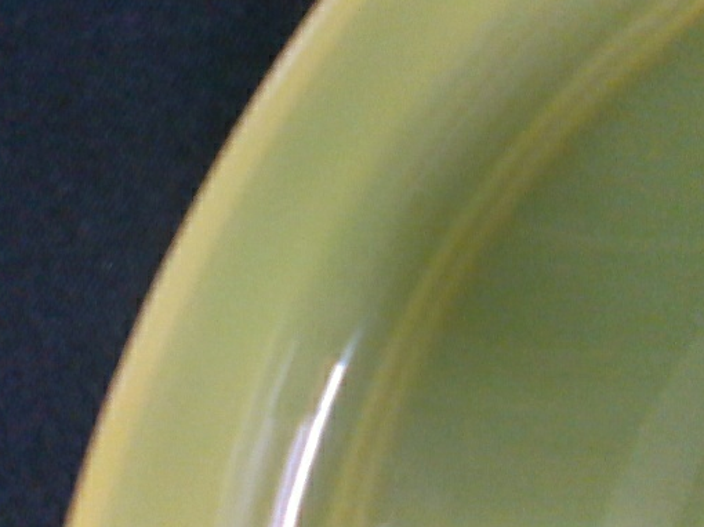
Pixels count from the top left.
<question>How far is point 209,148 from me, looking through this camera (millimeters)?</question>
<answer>Point 209,148 sits about 71 mm away.</answer>
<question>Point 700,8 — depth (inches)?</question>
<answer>Its depth is about 3 in.</answer>
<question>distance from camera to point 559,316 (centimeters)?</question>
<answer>It's roughly 7 cm from the lens.</answer>
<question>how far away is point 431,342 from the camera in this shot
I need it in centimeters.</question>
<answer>Around 7 cm.</answer>
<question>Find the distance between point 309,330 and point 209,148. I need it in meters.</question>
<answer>~0.02 m</answer>
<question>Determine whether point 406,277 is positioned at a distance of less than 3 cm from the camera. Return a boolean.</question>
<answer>false</answer>
